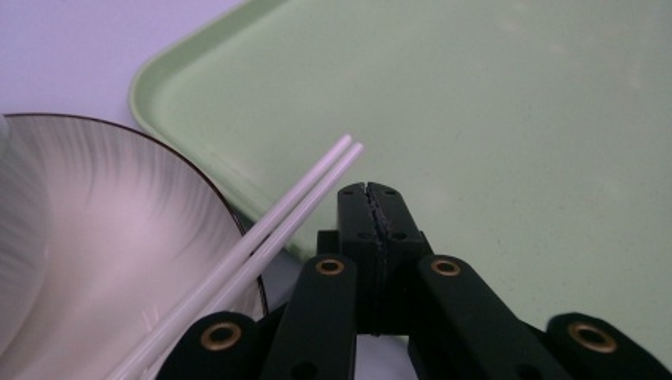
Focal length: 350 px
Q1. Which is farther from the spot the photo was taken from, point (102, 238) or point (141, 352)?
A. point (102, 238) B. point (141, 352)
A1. A

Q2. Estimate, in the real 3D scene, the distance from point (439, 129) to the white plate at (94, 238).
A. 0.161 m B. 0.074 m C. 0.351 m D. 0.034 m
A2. A

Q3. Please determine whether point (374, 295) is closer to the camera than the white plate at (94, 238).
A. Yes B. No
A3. A

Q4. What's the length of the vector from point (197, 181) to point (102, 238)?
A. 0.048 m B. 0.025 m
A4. A

